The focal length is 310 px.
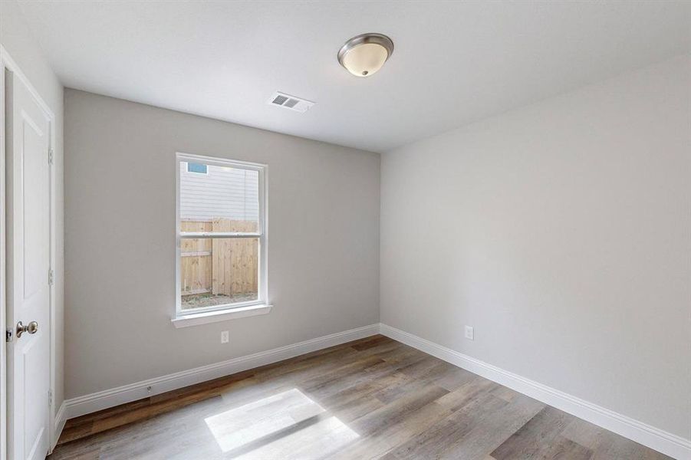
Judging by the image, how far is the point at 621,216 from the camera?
7.25 ft

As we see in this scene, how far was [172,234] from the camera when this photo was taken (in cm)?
281

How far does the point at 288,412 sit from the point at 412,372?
4.36 ft

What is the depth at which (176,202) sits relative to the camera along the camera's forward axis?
2836mm

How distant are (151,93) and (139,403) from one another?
253cm

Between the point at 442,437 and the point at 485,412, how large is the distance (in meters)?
0.53

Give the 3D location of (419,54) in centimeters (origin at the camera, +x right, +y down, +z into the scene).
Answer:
(47, -111, 195)

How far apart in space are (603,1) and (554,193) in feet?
4.62

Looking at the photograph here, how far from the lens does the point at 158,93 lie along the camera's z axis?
2480 mm

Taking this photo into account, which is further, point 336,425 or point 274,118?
point 274,118

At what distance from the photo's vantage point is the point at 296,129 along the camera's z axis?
3344 mm

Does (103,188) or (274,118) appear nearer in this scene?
(103,188)

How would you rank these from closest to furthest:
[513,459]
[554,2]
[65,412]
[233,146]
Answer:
[554,2], [513,459], [65,412], [233,146]

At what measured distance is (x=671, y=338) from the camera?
2.00m

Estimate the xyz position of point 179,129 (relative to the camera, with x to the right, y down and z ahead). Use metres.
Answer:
(-1.53, -0.93, 2.84)

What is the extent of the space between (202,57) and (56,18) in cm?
70

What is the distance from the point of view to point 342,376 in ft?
10.1

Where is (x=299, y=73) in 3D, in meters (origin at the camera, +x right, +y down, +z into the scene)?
(-0.33, -1.11, 2.19)

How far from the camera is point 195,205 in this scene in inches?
118

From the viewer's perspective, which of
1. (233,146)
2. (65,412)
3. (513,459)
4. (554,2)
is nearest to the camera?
(554,2)

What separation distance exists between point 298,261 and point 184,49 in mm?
2274

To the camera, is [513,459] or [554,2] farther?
[513,459]

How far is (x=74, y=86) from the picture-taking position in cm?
234
